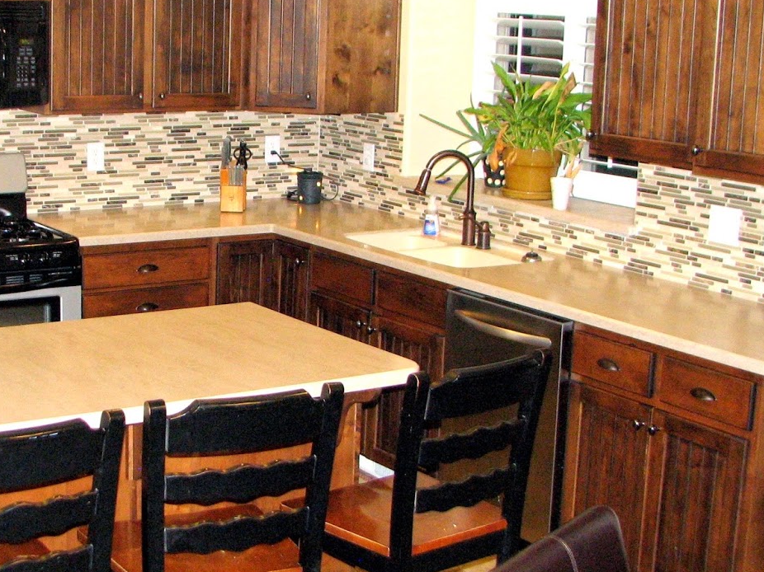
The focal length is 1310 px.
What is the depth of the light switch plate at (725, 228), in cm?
430.1
